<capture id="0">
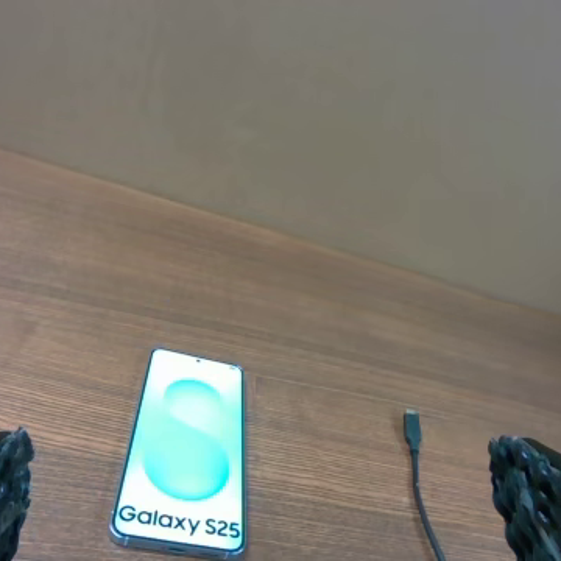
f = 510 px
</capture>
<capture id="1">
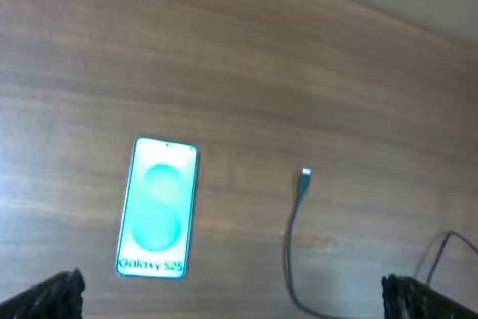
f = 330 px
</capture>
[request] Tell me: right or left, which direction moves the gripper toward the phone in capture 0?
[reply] left
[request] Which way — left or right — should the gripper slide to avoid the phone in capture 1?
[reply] right
